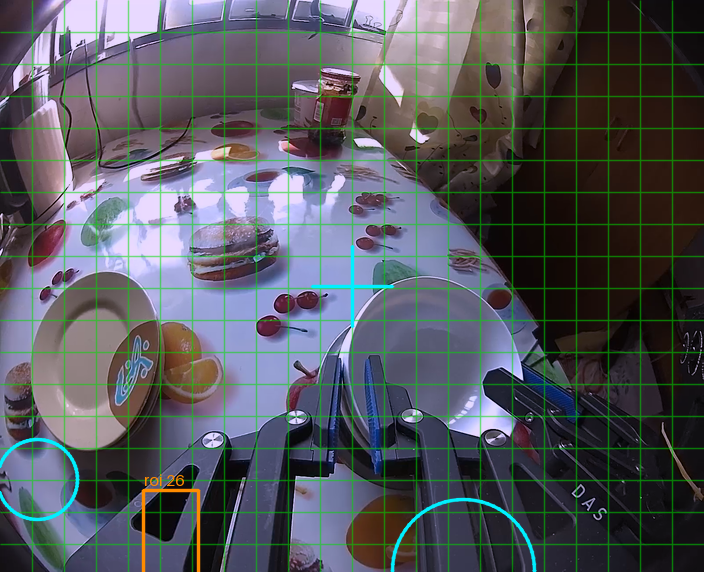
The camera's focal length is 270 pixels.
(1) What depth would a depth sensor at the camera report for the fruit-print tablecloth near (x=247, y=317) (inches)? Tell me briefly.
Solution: The fruit-print tablecloth near (x=247, y=317) sits 8.3 inches from the camera.
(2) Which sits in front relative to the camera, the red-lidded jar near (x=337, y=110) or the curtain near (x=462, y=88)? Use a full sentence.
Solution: Between the red-lidded jar near (x=337, y=110) and the curtain near (x=462, y=88), the one closer to the camera is the red-lidded jar.
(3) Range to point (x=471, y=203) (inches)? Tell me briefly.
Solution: The photo places point (x=471, y=203) at a depth of 22.5 inches.
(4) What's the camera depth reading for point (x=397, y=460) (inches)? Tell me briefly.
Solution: Point (x=397, y=460) is at a depth of 2.5 inches.
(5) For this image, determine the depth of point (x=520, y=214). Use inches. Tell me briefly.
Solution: The depth at point (x=520, y=214) is 32.0 inches.
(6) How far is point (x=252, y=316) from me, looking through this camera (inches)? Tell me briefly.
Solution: The camera is separated from point (x=252, y=316) by 8.4 inches.
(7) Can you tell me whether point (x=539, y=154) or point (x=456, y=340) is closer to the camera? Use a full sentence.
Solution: Of point (x=539, y=154) and point (x=456, y=340), the camera is closer to point (x=456, y=340).
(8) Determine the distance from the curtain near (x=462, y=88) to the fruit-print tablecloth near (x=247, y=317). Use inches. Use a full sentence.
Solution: A straight line from the curtain near (x=462, y=88) to the fruit-print tablecloth near (x=247, y=317) would be 26.5 inches long.
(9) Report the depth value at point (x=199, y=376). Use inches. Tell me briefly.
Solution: Measured from the camera, point (x=199, y=376) is 6.9 inches away.
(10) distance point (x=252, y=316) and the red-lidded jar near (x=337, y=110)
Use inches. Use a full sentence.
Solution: Going straight from point (x=252, y=316) to the red-lidded jar near (x=337, y=110) covers 13.4 inches.
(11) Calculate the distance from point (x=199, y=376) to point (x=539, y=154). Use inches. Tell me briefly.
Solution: The estimated distance from point (x=539, y=154) to point (x=199, y=376) is 42.4 inches.
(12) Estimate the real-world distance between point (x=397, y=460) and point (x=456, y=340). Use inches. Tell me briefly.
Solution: The distance of point (x=397, y=460) from point (x=456, y=340) is about 4.3 inches.
